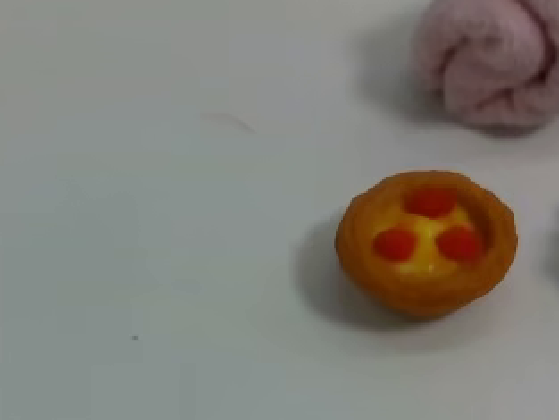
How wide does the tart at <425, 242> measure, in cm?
I'd say 7.2 centimeters.
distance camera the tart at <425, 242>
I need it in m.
Close to 0.455 meters.
